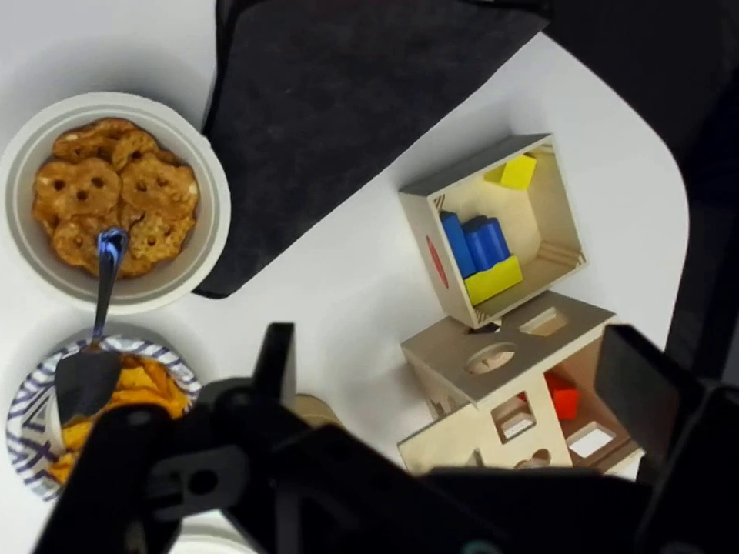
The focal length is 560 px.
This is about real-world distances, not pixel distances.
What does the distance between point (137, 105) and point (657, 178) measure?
53.0 centimetres

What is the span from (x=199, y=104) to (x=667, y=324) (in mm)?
565

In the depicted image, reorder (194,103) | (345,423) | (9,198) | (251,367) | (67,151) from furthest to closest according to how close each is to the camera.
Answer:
(345,423), (251,367), (194,103), (67,151), (9,198)

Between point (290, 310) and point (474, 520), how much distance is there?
44.1 cm

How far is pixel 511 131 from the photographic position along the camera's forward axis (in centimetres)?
55.3

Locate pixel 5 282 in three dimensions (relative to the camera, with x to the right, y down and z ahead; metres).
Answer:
(-0.281, 0.004, 0.422)

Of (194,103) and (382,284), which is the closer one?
(194,103)

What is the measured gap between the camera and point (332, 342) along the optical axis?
1.737 feet

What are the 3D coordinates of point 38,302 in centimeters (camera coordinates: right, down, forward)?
(-26.1, 2.0, 43.2)

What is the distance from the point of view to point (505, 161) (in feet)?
1.608

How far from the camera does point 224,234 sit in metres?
0.416

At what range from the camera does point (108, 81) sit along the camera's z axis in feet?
1.383

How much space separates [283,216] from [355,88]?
0.124m

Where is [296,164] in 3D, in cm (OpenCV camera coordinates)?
(-6.2, -9.5, 47.5)

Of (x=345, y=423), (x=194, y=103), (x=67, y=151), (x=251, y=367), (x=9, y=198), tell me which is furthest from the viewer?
(x=345, y=423)

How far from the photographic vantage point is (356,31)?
0.473m

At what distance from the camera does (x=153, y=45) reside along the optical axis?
42.8 centimetres

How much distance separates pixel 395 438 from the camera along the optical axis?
0.576m

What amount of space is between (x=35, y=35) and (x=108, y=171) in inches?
4.60

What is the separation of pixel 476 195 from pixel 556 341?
0.165 meters

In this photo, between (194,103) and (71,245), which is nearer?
(71,245)

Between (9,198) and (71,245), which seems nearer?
(9,198)

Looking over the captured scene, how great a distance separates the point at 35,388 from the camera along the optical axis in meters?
0.411
